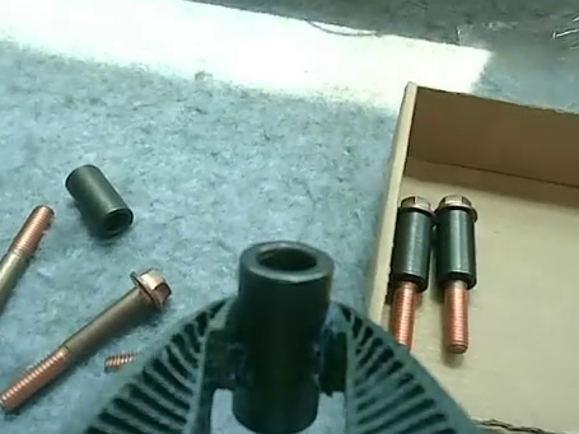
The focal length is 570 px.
Judging by depth only, is the black sleeve at pixel (x=286, y=281) nearer to the viewer than the point at (x=138, y=209)?
Answer:
yep
Judging by depth only, is the point at (x=270, y=92) nearer to the viewer than the point at (x=418, y=262)?
Answer:
nope
Judging by depth only, is the point at (x=481, y=204) nearer to the viewer than the point at (x=392, y=302)?
Answer:
nope
Judging by depth only, is the point at (x=388, y=306) nearer to the viewer than the point at (x=356, y=339)?
Answer:
nope
